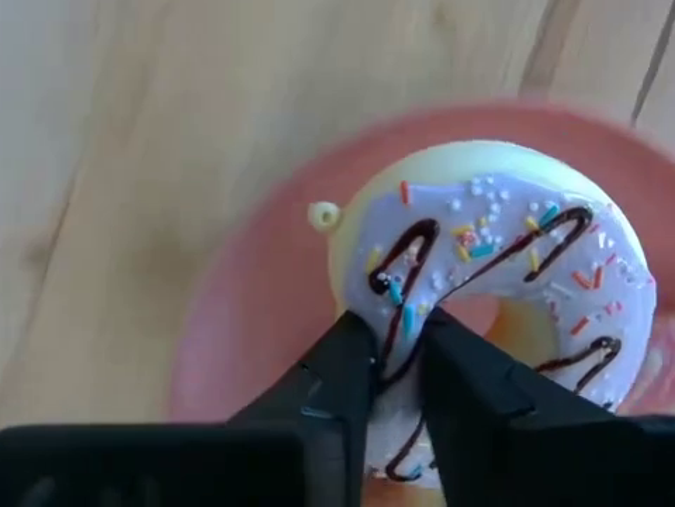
Operator: From this vantage point, how far off is the plate @ (248, 352) (mm)?
Robot: Roughly 157 mm.
Operator: For this image, determine the depth of point (51, 148). Answer in mm.
Robot: Roughly 153 mm.
Operator: I'd like the distance from the camera to point (215, 383). Answer in mm.
Robot: Roughly 154 mm.
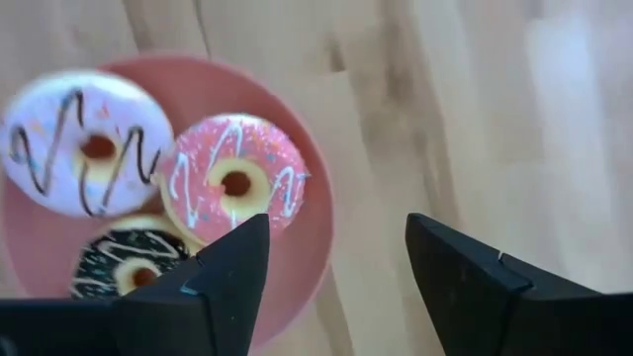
Operator: From this vantage point, how far off is the pink iced donut @ (235, 177) (mm)?
Robot: Roughly 193 mm.
Operator: For this image, determine the depth of point (57, 219). Answer in mm.
Robot: Roughly 202 mm.
Operator: I'd like the distance from the camera to the chocolate donut @ (126, 261). Answer in mm.
Robot: Roughly 193 mm.
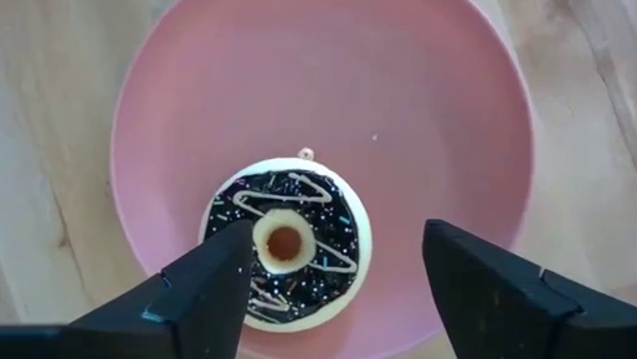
Operator: From this vantage point, how far off is point (198, 188) (mm)?
Robot: Roughly 213 mm.
Operator: For this image, determine the depth of point (416, 172). Answer in mm.
Robot: Roughly 206 mm.
Operator: I'd like the distance from the camera to the chocolate donut @ (287, 250). Answer in mm.
Robot: Roughly 195 mm.
